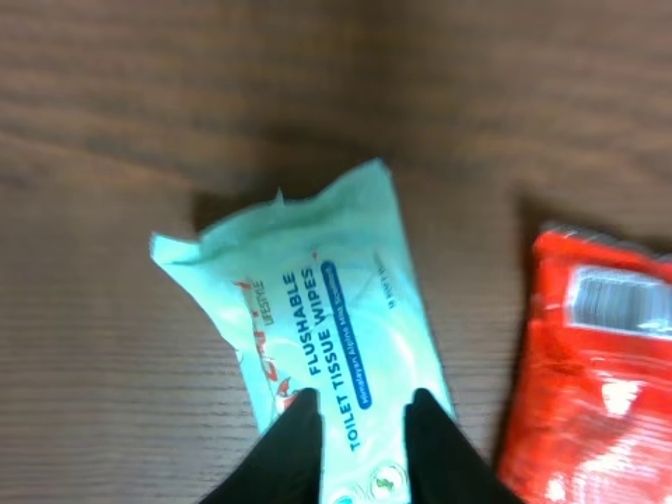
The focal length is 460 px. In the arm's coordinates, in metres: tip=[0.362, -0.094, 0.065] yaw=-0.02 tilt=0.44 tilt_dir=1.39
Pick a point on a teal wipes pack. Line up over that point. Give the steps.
Teal wipes pack: pixel (282, 289)
Going straight down, the gripper lands at: (340, 336)
Error right in the image ≈ -0.019 m
Error up in the image ≈ 0.022 m
Image right, in the arm's axes = (cos(yaw), sin(yaw)) = (cos(-0.02), sin(-0.02)) = (1.000, -0.020)
Image up, in the arm's axes = (-sin(yaw), cos(yaw)) = (0.020, 1.000)
Move = error right × image right + error up × image up = -0.019 × (1.000, -0.020) + 0.022 × (0.020, 1.000) = (-0.019, 0.022) m
Target = tip + move = (0.362, -0.094) + (-0.019, 0.022) = (0.343, -0.072) m
Distance to move = √((-0.019)² + 0.022²) = 0.029 m
Lined up before moving (within 0.02 m)? 0.029 ≥ 0.02, so no
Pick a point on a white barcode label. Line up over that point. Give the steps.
White barcode label: pixel (622, 301)
Going straight down, the gripper lands at: (340, 336)
Error right in the image ≈ 0.094 m
Error up in the image ≈ 0.017 m
Image right, in the arm's axes = (cos(yaw), sin(yaw)) = (cos(-0.02), sin(-0.02)) = (1.000, -0.020)
Image up, in the arm's axes = (-sin(yaw), cos(yaw)) = (0.020, 1.000)
Move = error right × image right + error up × image up = 0.094 × (1.000, -0.020) + 0.017 × (0.020, 1.000) = (0.094, 0.015) m
Target = tip + move = (0.362, -0.094) + (0.094, 0.015) = (0.456, -0.079) m
Distance to move = √(0.094² + 0.015²) = 0.095 m
Lined up before moving (within 0.02 m)? 0.095 ≥ 0.02, so no
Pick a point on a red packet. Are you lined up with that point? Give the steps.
Red packet: pixel (658, 391)
Going straight down, the gripper lands at: (340, 336)
Error right in the image ≈ 0.102 m
Error up in the image ≈ -0.011 m
Image right, in the arm's axes = (cos(yaw), sin(yaw)) = (cos(-0.02), sin(-0.02)) = (1.000, -0.020)
Image up, in the arm's axes = (-sin(yaw), cos(yaw)) = (0.020, 1.000)
Move = error right × image right + error up × image up = 0.102 × (1.000, -0.020) + (-0.011) × (0.020, 1.000) = (0.102, -0.013) m
Target = tip + move = (0.362, -0.094) + (0.102, -0.013) = (0.464, -0.107) m
Distance to move = √(0.102² + (-0.013)²) = 0.103 m
Lined up (within 0.02 m)? 0.103 ≥ 0.02, so no
